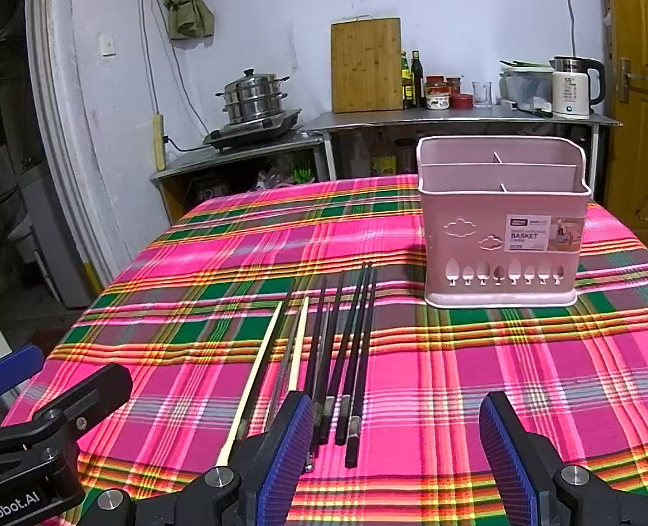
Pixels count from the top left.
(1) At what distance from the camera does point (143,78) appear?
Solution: roughly 54.5 inches
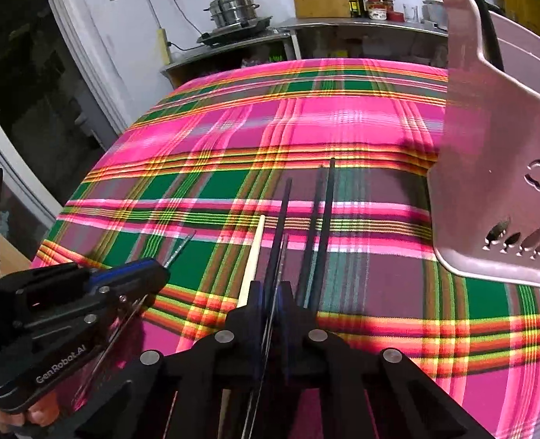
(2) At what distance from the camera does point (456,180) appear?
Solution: roughly 4.1 inches
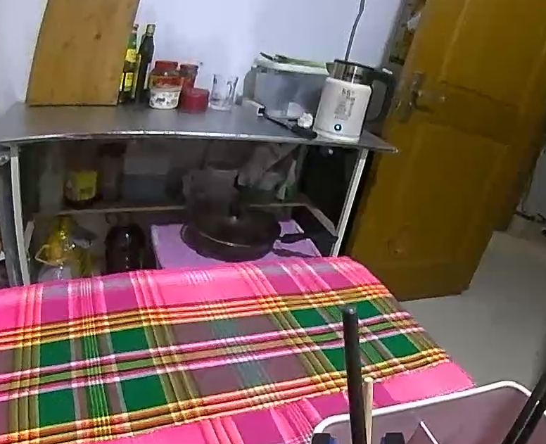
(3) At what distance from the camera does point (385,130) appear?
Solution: roughly 55.8 inches
